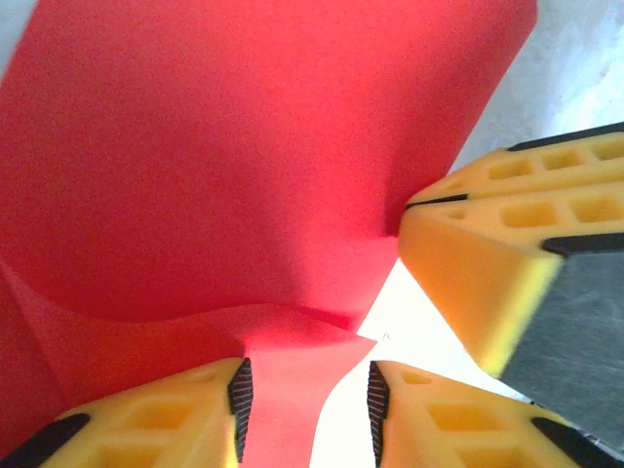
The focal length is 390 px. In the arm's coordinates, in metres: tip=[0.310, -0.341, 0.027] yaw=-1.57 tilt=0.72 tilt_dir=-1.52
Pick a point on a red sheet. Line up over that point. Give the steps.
Red sheet: pixel (213, 156)
Going straight down, the gripper lands at: (284, 356)
Gap right in the picture ≈ -0.015 m
Gap up in the picture ≈ 0.054 m
Picture right, in the arm's axes = (cos(yaw), sin(yaw)) = (cos(-1.57), sin(-1.57)) = (0.001, -1.000)
Picture up, in the arm's axes = (-sin(yaw), cos(yaw)) = (1.000, 0.001)
Move = gap right × picture right + gap up × picture up = -0.015 × (0.001, -1.000) + 0.054 × (1.000, 0.001) = (0.054, 0.015) m
New position = tip + move = (0.310, -0.341) + (0.054, 0.015) = (0.364, -0.326) m
Distance to move = √(0.054² + 0.015²) = 0.056 m
Lined up already (within 0.02 m)? 0.056 ≥ 0.02, so no
